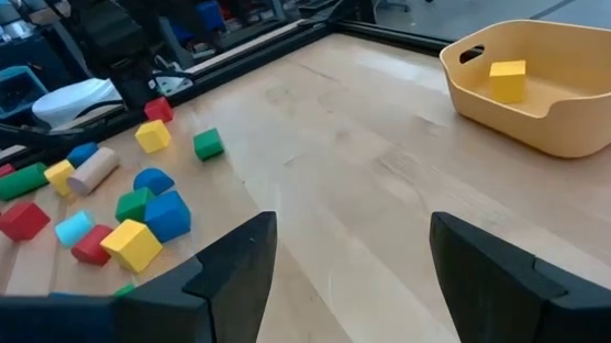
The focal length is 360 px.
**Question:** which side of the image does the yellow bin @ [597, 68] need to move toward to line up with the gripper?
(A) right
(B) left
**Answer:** (B) left

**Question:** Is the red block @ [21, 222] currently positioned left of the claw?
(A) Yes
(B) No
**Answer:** (A) Yes

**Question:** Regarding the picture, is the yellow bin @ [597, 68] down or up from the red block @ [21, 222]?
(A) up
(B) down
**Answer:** (A) up

